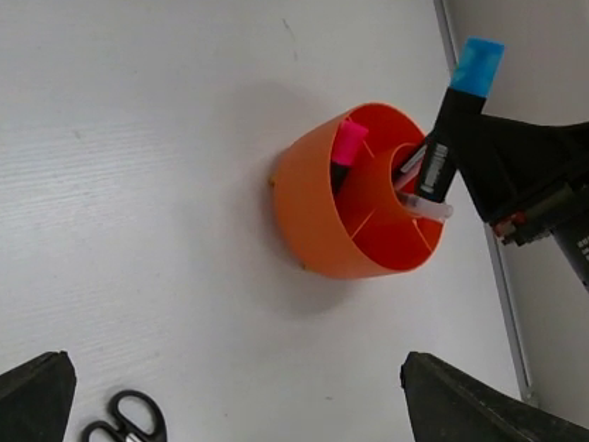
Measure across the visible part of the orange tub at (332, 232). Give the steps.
Actual size: about 13.3 cm
Opposite edges: (337, 117), (370, 275)
Apparent size = sqrt((370 - 337)^2 + (275 - 117)^2) = 161 px
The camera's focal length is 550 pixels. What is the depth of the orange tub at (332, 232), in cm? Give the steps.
Distance from the camera = focal length * actual size / apparent size = 550 * 13.3 / 161 = 45.4 cm
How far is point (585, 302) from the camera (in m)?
0.73
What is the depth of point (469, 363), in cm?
68.4
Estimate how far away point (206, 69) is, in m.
0.49
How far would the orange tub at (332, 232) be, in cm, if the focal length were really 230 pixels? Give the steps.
Distance from the camera = focal length * actual size / apparent size = 230 * 13.3 / 161 = 19.0 cm
